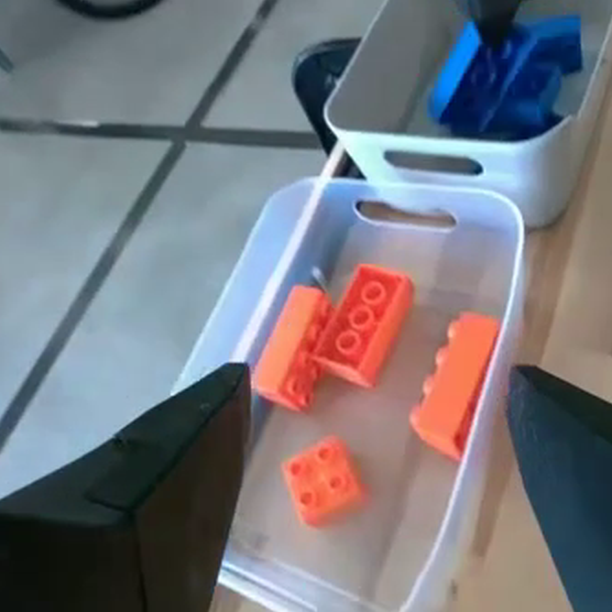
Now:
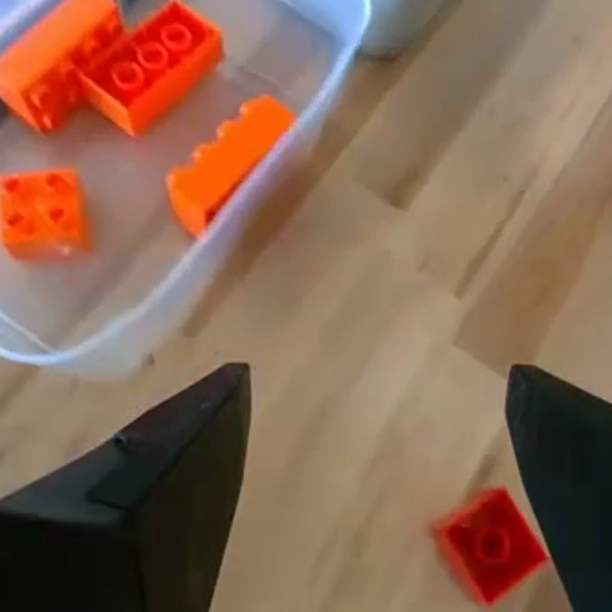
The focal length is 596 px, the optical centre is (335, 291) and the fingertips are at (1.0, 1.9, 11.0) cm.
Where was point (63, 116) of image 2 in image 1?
[311, 390]
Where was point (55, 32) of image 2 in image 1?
[286, 331]
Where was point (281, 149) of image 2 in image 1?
[498, 355]
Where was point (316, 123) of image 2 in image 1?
[517, 315]
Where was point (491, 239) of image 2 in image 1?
out of view
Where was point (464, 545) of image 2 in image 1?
out of view
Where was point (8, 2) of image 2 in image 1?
[250, 327]
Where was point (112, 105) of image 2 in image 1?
[345, 371]
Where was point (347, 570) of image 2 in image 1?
out of view
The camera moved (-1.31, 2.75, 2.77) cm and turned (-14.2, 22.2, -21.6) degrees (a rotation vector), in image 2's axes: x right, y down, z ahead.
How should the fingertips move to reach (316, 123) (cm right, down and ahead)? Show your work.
Same point in image 1: (517, 315)
Lens distortion: small
Corrected for the turn = (517, 315) rotated by (14.2, -22.2, 21.6) degrees = (292, 190)
Parallax in y = 190 - 123 = 67 px
Pixels from centre = 190 - 291 = -101 px
Depth = (focal length * move down - pixels from centre * move ahead) / parallax = (596 * 2.75 - (-101) * 2.77) / 67 = (1639 - (-279.77)) / 67 = 1918.77 / 67 = 28.6 cm
Right of the camera = (x - centre x) * depth / focal length = (316 - 335) * 28.6 / 596 = -0.9 cm
Down from the camera = (y - centre y) * depth / focal length = (123 - 291) * 28.6 / 596 = -8.1 cm
Offset = (right, down, depth) - fingertips = (-0.9, -8.1, 28.6) - (1.0, 1.9, 11.0) = (-1.9, -10.0, 17.6) cm
Between the fingers? no
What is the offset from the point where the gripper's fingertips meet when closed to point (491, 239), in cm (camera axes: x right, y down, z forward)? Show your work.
Same point in image 1: out of view, so can't triangulate
Depth ~ 29.8 cm
Right of the camera = (x - centre x) * depth / focal length = (491 - 335) * 29.8 / 596 = 7.8 cm
Down from the camera = (y - centre y) * depth / focal length = (239 - 291) * 29.8 / 596 = -2.6 cm
Offset = (right, down, depth) - fingertips = (7.8, -2.6, 29.8) - (1.0, 1.9, 11.0) = (6.8, -4.5, 18.8) cm
Between the fingers? no
